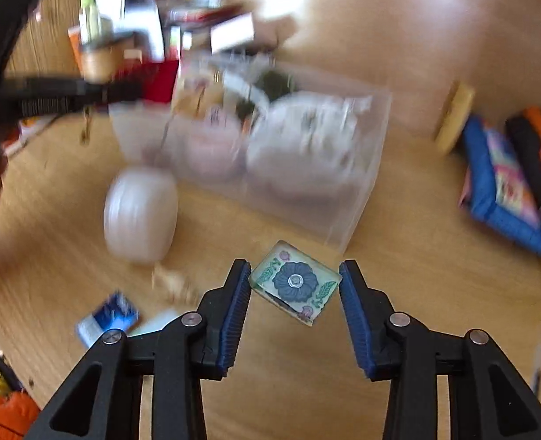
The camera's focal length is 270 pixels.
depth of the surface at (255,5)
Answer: Roughly 12.6 inches from the viewpoint.
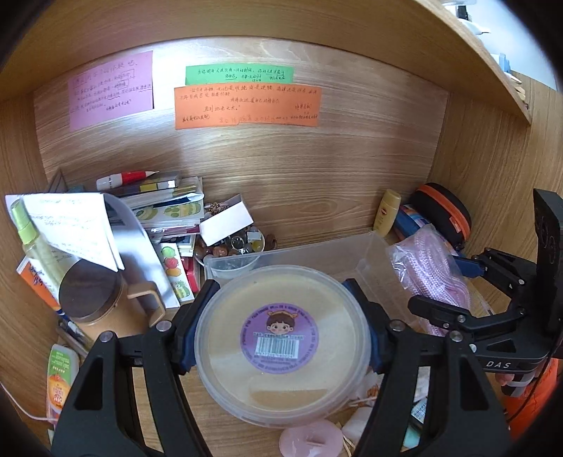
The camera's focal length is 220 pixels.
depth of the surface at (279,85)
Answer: Roughly 9.8 inches from the viewpoint.
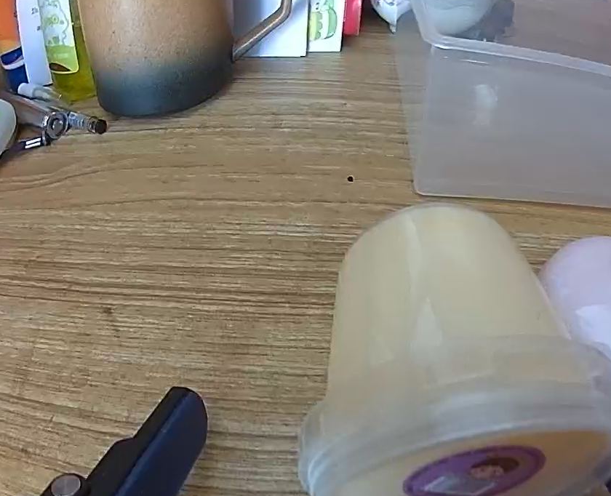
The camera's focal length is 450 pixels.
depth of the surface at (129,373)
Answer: Roughly 5.3 inches from the viewpoint.
